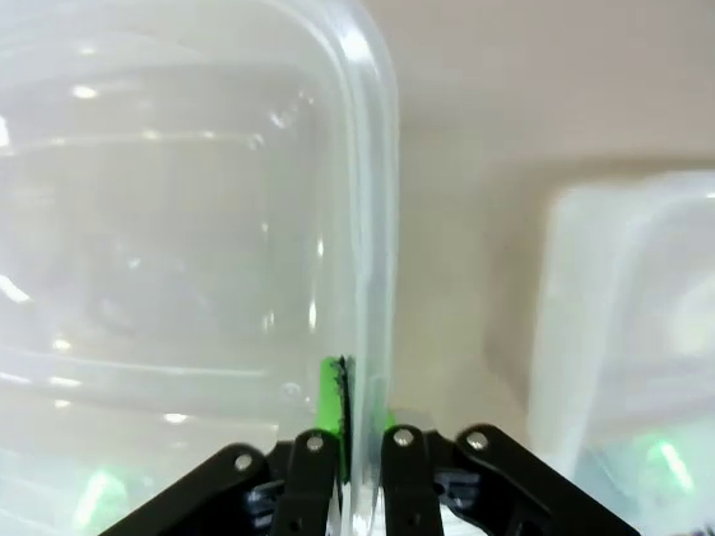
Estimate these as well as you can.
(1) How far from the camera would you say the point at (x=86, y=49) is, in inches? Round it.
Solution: 8 inches
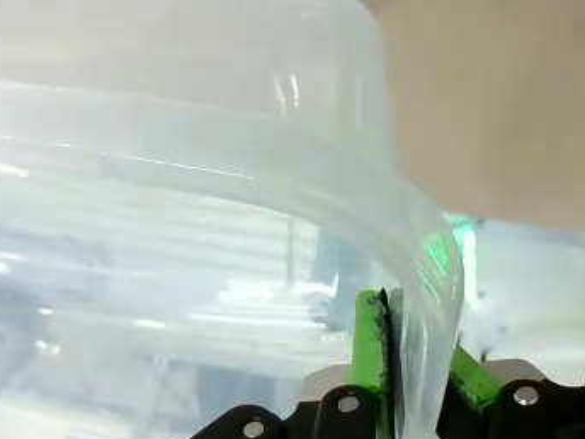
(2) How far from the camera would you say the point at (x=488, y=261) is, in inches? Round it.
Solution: 20 inches
